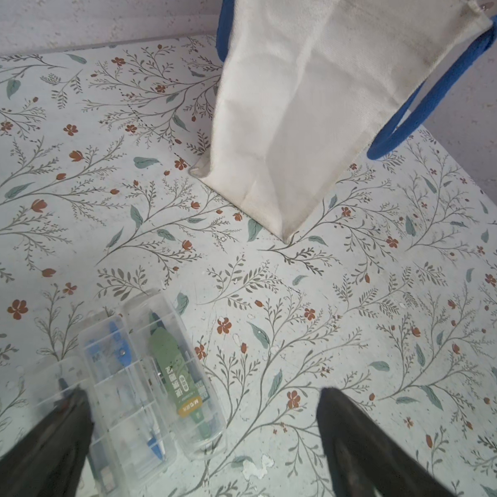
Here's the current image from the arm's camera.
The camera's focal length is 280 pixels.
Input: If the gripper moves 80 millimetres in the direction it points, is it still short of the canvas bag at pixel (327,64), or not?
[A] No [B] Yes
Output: B
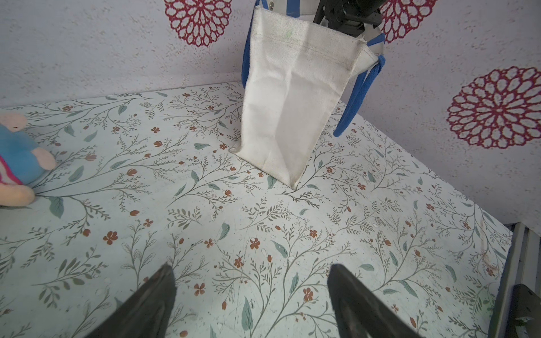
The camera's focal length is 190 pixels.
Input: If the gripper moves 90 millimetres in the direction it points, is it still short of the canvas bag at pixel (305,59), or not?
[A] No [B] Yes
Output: B
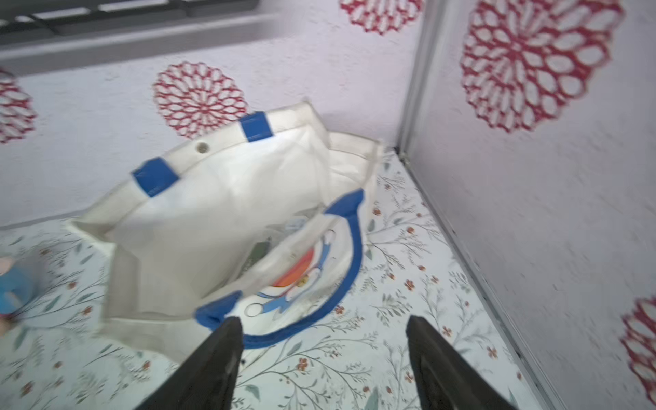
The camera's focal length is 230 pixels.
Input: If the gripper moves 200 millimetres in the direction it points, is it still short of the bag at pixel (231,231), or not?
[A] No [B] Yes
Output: B
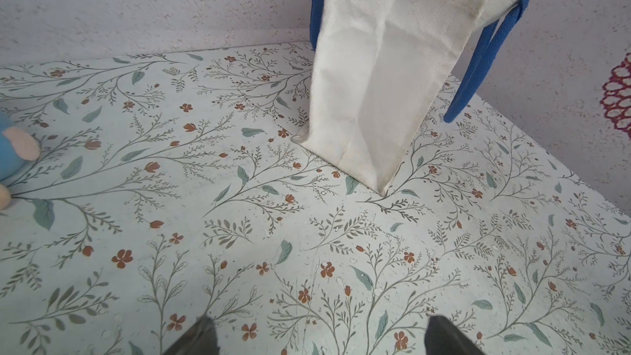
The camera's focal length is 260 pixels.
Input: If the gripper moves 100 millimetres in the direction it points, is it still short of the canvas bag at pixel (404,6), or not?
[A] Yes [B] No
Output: A
